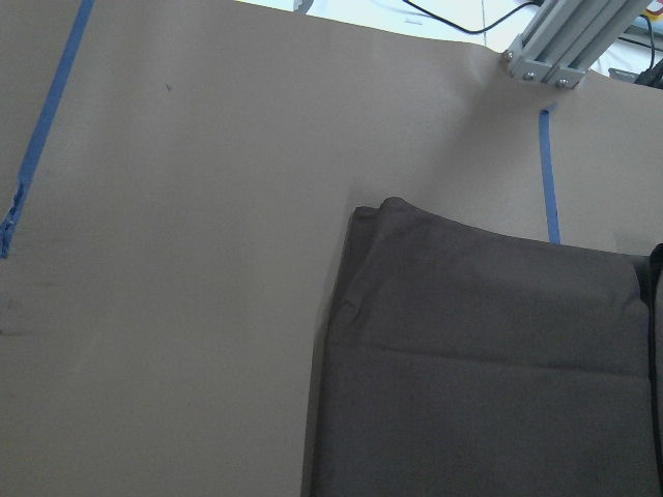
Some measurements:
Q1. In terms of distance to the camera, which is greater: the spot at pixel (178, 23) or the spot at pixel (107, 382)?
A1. spot at pixel (178, 23)

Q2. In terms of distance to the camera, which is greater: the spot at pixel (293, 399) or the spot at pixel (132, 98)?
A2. spot at pixel (132, 98)

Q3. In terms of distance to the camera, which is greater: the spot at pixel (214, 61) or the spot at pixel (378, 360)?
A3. spot at pixel (214, 61)

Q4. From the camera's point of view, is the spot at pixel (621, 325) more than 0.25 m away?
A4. yes

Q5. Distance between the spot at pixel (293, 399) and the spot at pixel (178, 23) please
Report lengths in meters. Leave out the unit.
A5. 0.315

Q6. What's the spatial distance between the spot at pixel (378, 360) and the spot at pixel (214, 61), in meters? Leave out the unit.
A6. 0.270

